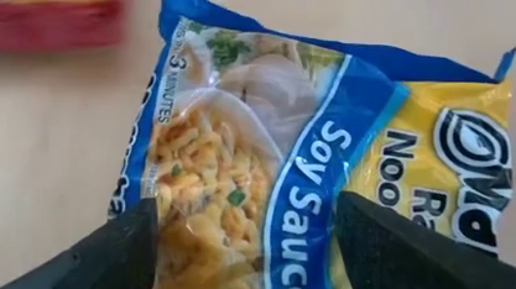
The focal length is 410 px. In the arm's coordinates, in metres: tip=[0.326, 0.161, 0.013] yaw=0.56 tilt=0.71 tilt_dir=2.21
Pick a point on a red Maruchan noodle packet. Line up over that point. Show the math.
Red Maruchan noodle packet: pixel (38, 11)
Where the gripper would land: (246, 220)
Gap right in the image ≈ -0.070 m
Gap up in the image ≈ 0.076 m
Image right, in the arm's axes = (cos(yaw), sin(yaw)) = (cos(0.56), sin(0.56)) = (0.847, 0.531)
Image up, in the arm's axes = (-sin(yaw), cos(yaw)) = (-0.531, 0.847)
Move = gap right × image right + gap up × image up = -0.070 × (0.847, 0.531) + 0.076 × (-0.531, 0.847) = (-0.100, 0.027) m
Target = tip + move = (0.326, 0.161) + (-0.100, 0.027) = (0.226, 0.188) m
Distance to move = √((-0.100)² + 0.027²) = 0.104 m
Lined up to begin with (within 0.02 m)? 0.104 ≥ 0.02, so no
